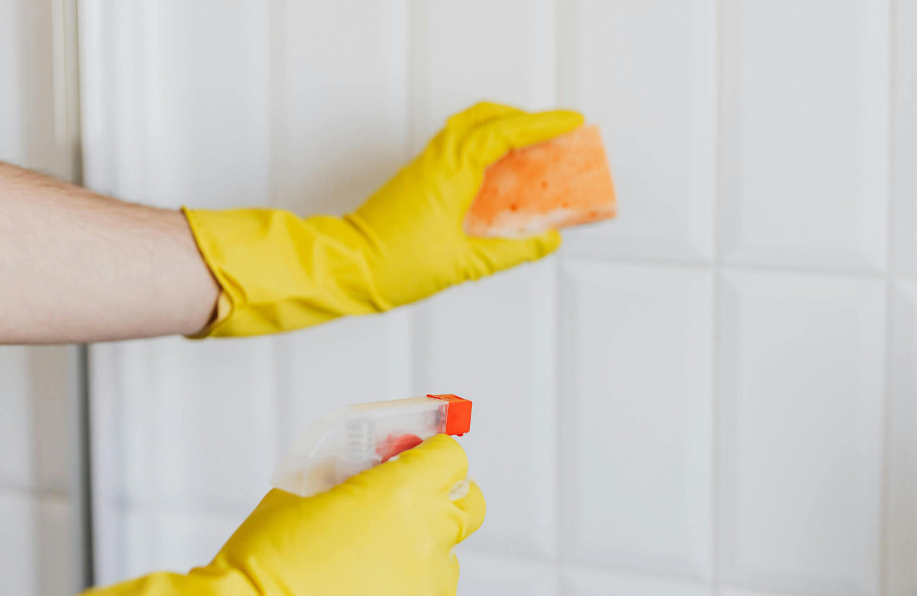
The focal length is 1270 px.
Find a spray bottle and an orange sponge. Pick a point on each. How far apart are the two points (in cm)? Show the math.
Spray bottle: at (368, 440), depth ≈ 63.7 cm
Orange sponge: at (546, 188), depth ≈ 73.3 cm
Gap in the image plane ≈ 16.5 cm
Depth gap = 73.3 - 63.7 = 9.6 cm
Straight-line distance = √(gap in the image plane² + depth gap²) = √(16.5² + 9.6²) = 19.1 cm
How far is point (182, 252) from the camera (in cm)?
73.0
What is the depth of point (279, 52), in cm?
83.5
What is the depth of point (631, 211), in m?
0.768
